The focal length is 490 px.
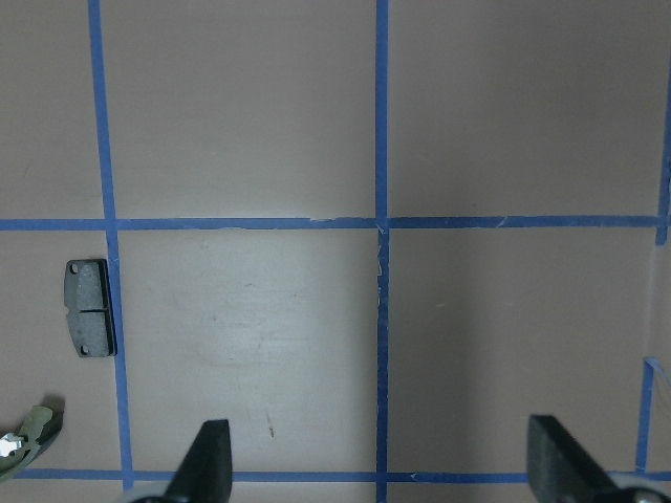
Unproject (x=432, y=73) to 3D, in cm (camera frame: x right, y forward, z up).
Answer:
(7.9, 40.9, 15.1)

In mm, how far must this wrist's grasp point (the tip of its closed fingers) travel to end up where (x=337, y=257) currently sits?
277

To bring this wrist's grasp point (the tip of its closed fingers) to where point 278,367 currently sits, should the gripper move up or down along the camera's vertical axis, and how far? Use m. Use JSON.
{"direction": "down", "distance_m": 0.047}

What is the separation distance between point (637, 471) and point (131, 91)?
572mm

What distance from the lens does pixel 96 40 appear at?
0.411 metres

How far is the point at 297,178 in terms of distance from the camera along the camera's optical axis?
0.423 metres

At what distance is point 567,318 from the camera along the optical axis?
43.5 centimetres

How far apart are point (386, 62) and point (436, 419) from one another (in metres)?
0.321

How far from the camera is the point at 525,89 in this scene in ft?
1.343

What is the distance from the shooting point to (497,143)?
416 millimetres

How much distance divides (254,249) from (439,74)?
219 mm

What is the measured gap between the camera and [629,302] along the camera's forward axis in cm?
43.2

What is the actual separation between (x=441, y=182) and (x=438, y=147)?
3.0cm

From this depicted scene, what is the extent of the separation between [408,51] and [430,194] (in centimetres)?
12.0

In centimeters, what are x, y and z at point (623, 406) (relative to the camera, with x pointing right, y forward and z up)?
(26.1, 44.5, -14.0)

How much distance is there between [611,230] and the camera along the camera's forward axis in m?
0.424

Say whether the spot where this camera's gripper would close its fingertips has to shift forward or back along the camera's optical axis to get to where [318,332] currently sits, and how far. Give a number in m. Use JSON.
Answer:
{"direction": "forward", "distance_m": 0.281}

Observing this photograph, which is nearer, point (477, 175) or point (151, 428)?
point (477, 175)

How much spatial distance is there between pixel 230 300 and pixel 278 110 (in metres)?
0.172

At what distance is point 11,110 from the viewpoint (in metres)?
0.420

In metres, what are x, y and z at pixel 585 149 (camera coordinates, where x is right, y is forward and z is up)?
(0.211, 0.415, 0.089)

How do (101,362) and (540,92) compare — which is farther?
(101,362)

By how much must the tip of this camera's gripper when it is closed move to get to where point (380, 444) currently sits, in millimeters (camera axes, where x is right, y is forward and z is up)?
(27, 294, -121)

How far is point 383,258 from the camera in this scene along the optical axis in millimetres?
431

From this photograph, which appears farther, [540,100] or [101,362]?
[101,362]
